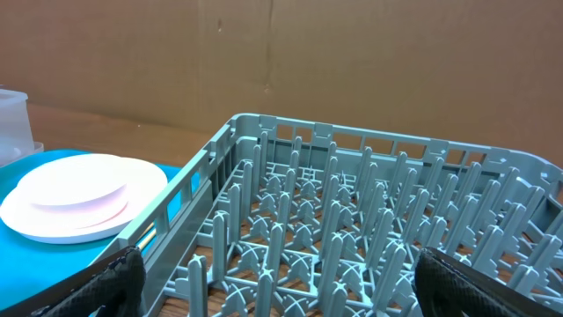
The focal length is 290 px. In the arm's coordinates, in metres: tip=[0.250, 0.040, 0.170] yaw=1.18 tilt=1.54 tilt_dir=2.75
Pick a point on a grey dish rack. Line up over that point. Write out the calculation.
Grey dish rack: pixel (315, 210)
Going straight down, the gripper lands: below the picture
Error right in the picture: about 0.065 m
Error up in the picture: about 0.257 m
Picture right, in the arm's axes = (cos(yaw), sin(yaw)) = (cos(1.18), sin(1.18)) = (0.381, 0.925)
Picture up, in the arm's axes = (-sin(yaw), cos(yaw)) = (-0.925, 0.381)
Move = error right * picture right + error up * picture up = 0.065 * (0.381, 0.925) + 0.257 * (-0.925, 0.381) = (-0.213, 0.158) m
New position = tip + move = (0.250, 0.040) + (-0.213, 0.158) = (0.037, 0.198) m
Length of the move = sqrt((-0.213)^2 + 0.158^2) = 0.265 m
Lined up to begin with (within 0.02 m)? 0.265 >= 0.02, so no
